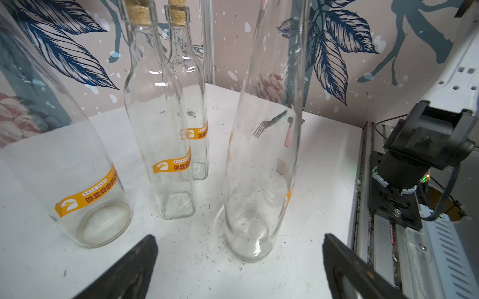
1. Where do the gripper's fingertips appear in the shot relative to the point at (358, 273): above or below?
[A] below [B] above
B
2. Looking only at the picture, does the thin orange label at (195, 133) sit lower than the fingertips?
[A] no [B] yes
A
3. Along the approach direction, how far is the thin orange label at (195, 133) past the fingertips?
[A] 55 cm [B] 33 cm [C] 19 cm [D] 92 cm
C
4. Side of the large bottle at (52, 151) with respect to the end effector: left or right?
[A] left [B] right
A
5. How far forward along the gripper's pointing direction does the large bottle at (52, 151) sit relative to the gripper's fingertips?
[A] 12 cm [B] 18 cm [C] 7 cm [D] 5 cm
C
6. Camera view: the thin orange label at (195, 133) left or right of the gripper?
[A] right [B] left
B
